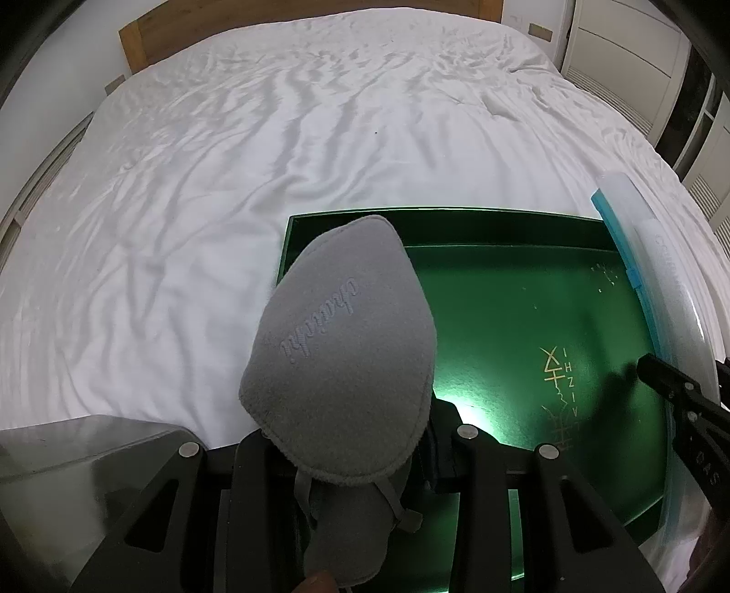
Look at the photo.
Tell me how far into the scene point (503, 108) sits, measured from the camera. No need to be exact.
Along the camera's viewing axis, point (503, 108) is 26 centimeters out.
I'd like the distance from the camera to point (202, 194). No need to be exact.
The depth of point (202, 194) is 18 centimeters.
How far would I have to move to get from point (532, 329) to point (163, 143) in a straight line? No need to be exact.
Straight-line distance, point (532, 329) to point (163, 143): 46 centimeters.
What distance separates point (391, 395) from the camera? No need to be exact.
In this image, the depth of point (391, 395) is roughly 7 centimeters.
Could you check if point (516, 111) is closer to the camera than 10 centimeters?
no
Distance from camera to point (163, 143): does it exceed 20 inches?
no
